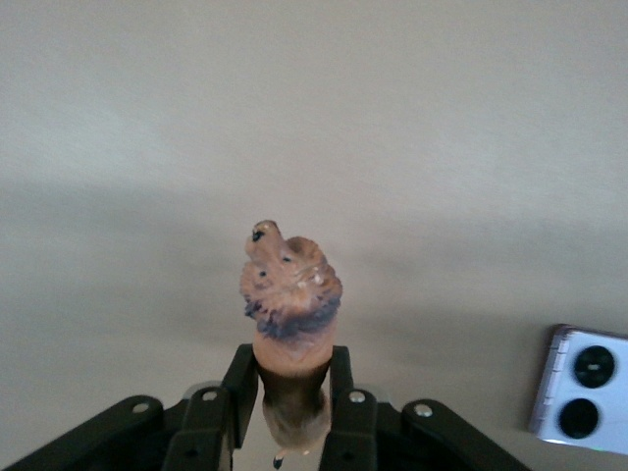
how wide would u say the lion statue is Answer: around 3.0 centimetres
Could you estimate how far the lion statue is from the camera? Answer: around 11.6 centimetres
